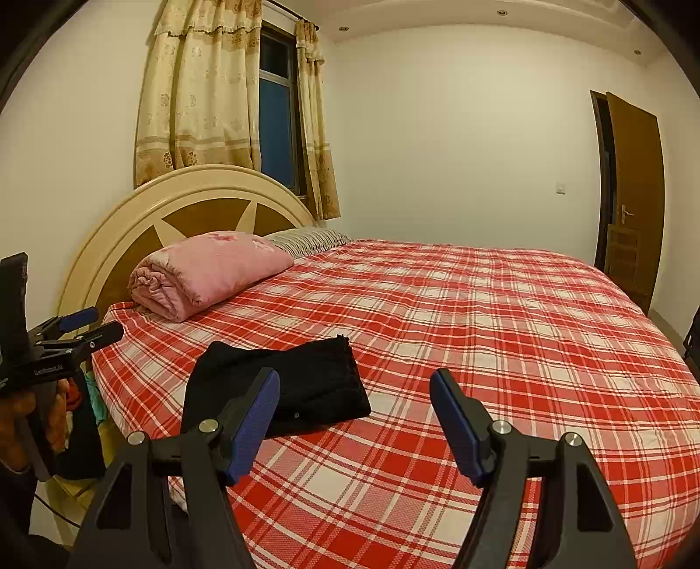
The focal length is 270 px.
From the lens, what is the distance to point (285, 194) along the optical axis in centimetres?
165.4

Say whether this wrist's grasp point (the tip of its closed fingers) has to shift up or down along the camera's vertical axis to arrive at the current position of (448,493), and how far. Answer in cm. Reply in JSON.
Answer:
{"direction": "down", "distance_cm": 18.8}

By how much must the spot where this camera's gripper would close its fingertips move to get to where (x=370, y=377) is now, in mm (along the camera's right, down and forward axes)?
(32, 101, 341)

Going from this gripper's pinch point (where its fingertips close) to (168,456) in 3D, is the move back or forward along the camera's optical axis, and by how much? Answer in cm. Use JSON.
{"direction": "back", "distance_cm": 6.8}

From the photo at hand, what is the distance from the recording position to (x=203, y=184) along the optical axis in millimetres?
1103

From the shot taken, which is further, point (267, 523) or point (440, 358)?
point (440, 358)

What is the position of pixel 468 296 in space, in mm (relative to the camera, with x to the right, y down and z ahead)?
(354, -15, 767)

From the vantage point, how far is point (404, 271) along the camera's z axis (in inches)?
39.79

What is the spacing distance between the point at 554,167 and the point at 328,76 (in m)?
2.266

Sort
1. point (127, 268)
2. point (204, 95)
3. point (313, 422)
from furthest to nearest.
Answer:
point (204, 95) → point (127, 268) → point (313, 422)

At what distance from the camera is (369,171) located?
7.515 ft

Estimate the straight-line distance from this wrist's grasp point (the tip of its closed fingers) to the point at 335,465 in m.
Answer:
0.245

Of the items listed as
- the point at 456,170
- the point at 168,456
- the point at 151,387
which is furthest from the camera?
the point at 456,170

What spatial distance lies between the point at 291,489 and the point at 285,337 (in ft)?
1.257

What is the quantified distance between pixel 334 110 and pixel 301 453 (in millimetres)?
2767

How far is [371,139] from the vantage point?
7.080 feet

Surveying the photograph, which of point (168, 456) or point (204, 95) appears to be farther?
point (204, 95)

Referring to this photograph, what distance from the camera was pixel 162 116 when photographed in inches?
31.69

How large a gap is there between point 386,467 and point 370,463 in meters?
0.022

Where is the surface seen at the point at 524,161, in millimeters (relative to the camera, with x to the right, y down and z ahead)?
(1454, -1179, 1701)

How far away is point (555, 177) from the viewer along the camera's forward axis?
1622 mm

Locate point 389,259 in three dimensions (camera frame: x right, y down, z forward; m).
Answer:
(0.165, -0.186, 1.202)

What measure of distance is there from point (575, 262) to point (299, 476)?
1.486m

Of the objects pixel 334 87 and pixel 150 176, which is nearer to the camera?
pixel 150 176

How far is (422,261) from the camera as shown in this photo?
3.675ft

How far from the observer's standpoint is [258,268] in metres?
0.935

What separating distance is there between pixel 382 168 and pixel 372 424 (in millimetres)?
2341
